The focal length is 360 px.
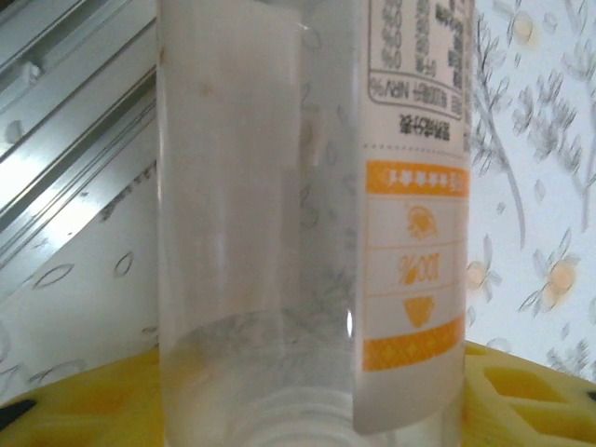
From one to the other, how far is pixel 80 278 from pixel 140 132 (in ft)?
0.13

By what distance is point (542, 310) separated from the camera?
0.14 m

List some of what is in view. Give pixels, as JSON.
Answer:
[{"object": "clear bottle", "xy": [261, 205]}]

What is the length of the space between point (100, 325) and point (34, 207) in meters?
0.03

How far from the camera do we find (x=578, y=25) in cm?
13.5

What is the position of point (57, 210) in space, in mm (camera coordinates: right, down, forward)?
(-60, -3, 89)

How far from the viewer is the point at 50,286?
84 mm

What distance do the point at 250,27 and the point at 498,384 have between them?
3.93 inches

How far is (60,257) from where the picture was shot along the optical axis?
0.08 m

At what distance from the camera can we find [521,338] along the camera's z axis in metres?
0.13

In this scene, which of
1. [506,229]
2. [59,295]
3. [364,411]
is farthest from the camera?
[506,229]

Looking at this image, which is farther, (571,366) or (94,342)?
(571,366)

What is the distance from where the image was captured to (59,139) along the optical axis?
0.09 metres

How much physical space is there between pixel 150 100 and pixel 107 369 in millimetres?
66

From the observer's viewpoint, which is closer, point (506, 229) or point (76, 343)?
point (76, 343)

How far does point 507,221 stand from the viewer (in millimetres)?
127

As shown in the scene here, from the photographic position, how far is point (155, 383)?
70mm

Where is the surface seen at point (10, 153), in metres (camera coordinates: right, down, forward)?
(-0.072, -0.018, 0.089)
